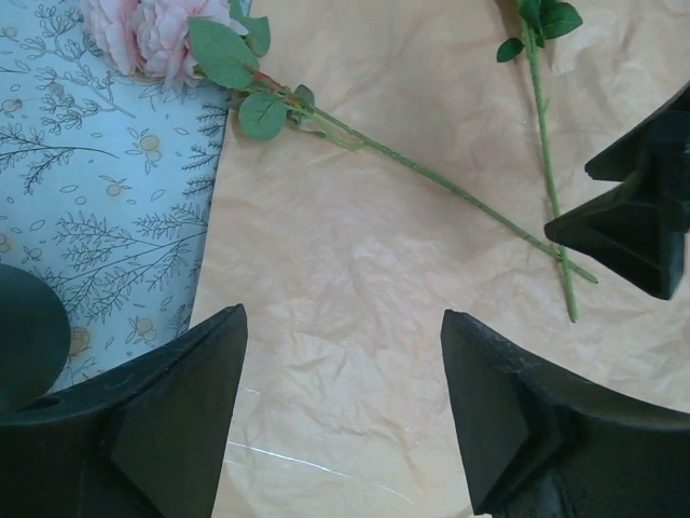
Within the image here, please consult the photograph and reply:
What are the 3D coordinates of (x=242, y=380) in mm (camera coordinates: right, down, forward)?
(-67, 79, 302)

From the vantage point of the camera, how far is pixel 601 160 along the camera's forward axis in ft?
0.96

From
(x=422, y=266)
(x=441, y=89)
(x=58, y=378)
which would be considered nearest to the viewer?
(x=58, y=378)

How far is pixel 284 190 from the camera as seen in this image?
34.3 centimetres

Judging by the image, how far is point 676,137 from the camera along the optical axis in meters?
0.17

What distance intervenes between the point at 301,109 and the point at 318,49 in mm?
70

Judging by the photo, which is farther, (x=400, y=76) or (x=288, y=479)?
(x=400, y=76)

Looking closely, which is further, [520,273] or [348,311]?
[520,273]

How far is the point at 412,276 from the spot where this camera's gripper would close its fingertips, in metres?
0.21

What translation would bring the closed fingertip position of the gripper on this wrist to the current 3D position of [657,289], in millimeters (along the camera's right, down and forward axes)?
(161, -5, 85)

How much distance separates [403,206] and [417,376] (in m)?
0.13

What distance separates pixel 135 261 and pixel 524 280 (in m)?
0.30

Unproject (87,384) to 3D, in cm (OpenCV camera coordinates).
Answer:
(-4.8, 2.4, 8.7)

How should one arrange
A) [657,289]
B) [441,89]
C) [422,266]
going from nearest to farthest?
[657,289]
[422,266]
[441,89]

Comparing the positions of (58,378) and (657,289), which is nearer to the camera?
(657,289)

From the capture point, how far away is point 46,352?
267 mm

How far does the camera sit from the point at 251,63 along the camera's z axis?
0.32m

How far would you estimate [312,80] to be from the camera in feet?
1.20

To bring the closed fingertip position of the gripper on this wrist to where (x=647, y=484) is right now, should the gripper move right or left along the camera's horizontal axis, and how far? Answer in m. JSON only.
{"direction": "right", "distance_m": 0.034}

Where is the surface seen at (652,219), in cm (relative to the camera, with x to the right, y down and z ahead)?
(14.6, -1.9, 21.6)

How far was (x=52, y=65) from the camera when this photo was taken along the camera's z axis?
0.33m

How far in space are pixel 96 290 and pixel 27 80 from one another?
6.16 inches

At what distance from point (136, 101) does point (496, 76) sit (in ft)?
0.96

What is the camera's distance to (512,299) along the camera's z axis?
0.37 m

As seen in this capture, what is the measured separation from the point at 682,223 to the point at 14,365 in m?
0.33

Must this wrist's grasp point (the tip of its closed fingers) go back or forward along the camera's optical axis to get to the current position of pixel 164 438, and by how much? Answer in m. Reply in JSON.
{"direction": "back", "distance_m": 0.063}

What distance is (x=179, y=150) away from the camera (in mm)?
338
